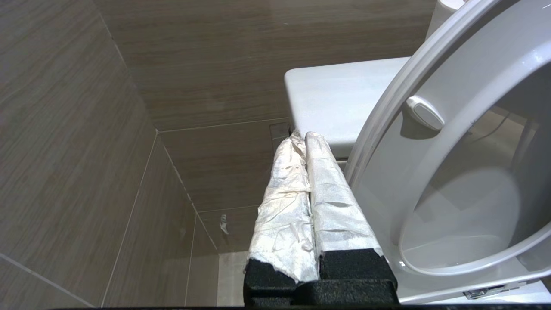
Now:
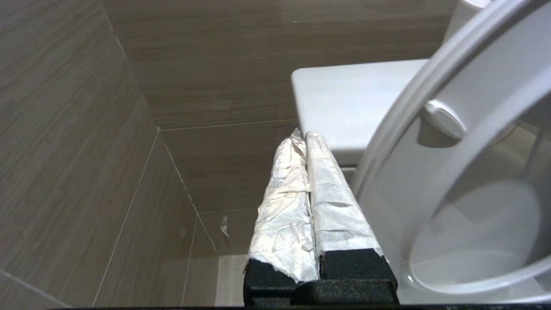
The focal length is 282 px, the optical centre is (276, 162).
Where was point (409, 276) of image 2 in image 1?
[400, 262]
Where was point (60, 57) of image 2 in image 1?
[64, 65]
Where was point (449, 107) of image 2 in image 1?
[428, 102]
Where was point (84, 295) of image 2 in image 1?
[95, 290]
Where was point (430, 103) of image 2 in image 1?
[411, 99]
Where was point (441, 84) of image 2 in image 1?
[420, 81]
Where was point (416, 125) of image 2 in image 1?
[399, 119]
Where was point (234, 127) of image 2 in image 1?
[230, 127]
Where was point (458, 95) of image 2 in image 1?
[435, 90]
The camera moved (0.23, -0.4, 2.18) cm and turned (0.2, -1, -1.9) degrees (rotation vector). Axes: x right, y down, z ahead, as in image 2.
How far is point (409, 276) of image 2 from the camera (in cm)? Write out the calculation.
In image 1: (400, 262)
Lens distortion: small
Corrected for the turn = (400, 262) rotated by (-0.2, 1, 1.9) degrees = (403, 268)
Disparity in y = 268 - 276 = -8 px, too small to triangulate
Depth by eye: about 37.5 cm
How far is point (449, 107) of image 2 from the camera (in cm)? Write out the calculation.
In image 1: (428, 102)
Lens distortion: small
Corrected for the turn = (428, 102) rotated by (-0.2, 1, 1.9) degrees = (436, 108)
Disparity in x = 436 - 449 = -13 px
Pixels from centre = 436 - 276 = 160 px
Depth = (focal length * move right - pixels from centre * move ahead) / disparity = (282 * 0.23 - 160 * 2.18) / (-13) = (64.86 - 348.8) / (-13) = -283.94 / (-13) = 21.8 cm
